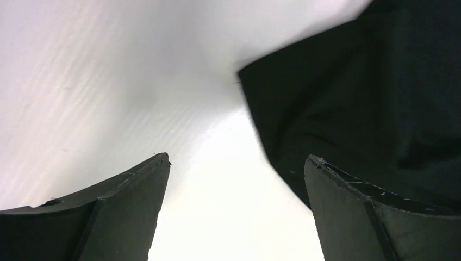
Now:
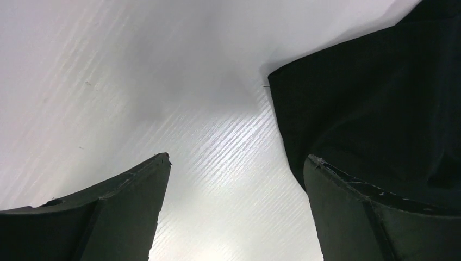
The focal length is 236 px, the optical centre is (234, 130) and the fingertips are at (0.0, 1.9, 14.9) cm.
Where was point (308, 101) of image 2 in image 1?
[279, 94]
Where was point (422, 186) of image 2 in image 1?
[393, 170]
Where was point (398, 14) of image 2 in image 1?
[353, 10]
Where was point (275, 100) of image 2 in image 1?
[247, 94]
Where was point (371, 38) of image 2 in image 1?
[331, 33]
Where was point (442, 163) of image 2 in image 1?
[410, 147]
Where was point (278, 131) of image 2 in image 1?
[253, 124]
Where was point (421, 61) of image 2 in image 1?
[379, 51]
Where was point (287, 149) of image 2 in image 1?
[263, 140]
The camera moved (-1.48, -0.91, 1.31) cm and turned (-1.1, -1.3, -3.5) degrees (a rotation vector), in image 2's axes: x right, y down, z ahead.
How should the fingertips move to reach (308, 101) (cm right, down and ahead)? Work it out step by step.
In image 1: (279, 94)
Lens distortion: small
With the camera's turn undone = (279, 94) rotated by (1.1, 1.3, 3.5) degrees = (287, 92)
Shift in x = 287 − 308 = -21 px
Pixels from centre = 287 − 234 = 53 px
Depth = (focal length × move right − pixels from centre × move ahead) ÷ shift = (236 × (-1.48) − 53 × 1.31) ÷ (-21) = (-349.28 − 69.43) ÷ (-21) = -418.71 ÷ (-21) = 19.9 cm
Right of the camera = (x − centre x) × depth ÷ focal length = (308 − 234) × 19.9 ÷ 236 = 6.2 cm
Down from the camera = (y − centre y) × depth ÷ focal length = (101 − 130) × 19.9 ÷ 236 = -2.4 cm
Offset = (right, down, depth) − fingertips = (6.2, -2.4, 19.9) − (0.0, 1.9, 14.9) = (6.2, -4.3, 5.0) cm
Between the fingers? no
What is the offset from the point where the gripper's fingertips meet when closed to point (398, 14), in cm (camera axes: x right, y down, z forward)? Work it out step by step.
In image 1: (353, 10)
Lens distortion: small
With the camera's turn undone = (353, 10) rotated by (1.1, 1.3, 3.5) degrees = (368, 11)
Shift in x = 368 − 398 = -30 px
Pixels from centre = 368 − 234 = 134 px
Depth = (focal length × move right − pixels from centre × move ahead) ÷ shift = (236 × (-1.48) − 134 × 1.31) ÷ (-30) = (-349.28 − 175.54) ÷ (-30) = -524.82 ÷ (-30) = 17.5 cm
Right of the camera ≈ 12.4 cm
Down from the camera ≈ -8.8 cm
Offset = (right, down, depth) − fingertips = (12.4, -8.8, 17.5) − (0.0, 1.9, 14.9) = (12.4, -10.7, 2.6) cm
Between the fingers? no
